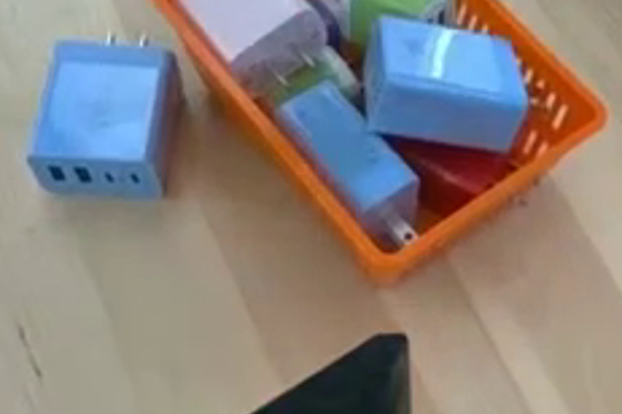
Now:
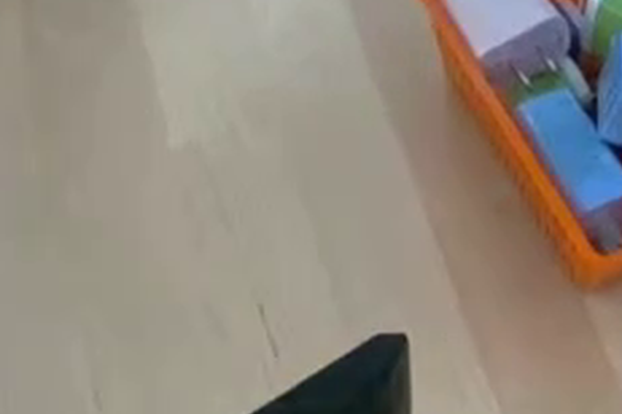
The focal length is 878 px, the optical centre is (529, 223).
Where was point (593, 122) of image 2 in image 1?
[362, 114]
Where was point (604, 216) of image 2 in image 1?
[388, 211]
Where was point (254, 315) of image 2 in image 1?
[10, 337]
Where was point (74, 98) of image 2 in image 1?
out of view
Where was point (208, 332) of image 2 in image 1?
out of view
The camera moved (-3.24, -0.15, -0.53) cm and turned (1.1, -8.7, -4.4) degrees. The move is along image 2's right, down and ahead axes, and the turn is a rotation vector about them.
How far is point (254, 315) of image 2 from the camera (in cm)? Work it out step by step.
Match in image 1: (10, 337)
Lens distortion: small
Without the rotation = (10, 337) rotated by (-1.1, 8.7, 4.4) degrees = (168, 313)
Disparity in x = 168 - 254 = -86 px
Pixels from centre = 168 - 529 = -361 px
Depth = (focal length * move right - pixels from centre * move ahead) / disparity = (878 * (-3.24) - (-361) * (-0.53)) / (-86) = (-2844.72 - 191.33) / (-86) = -3036.05 / (-86) = 35.3 cm
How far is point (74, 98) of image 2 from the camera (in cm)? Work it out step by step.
Match in image 1: out of view, so can't triangulate
Depth ≈ 38.3 cm
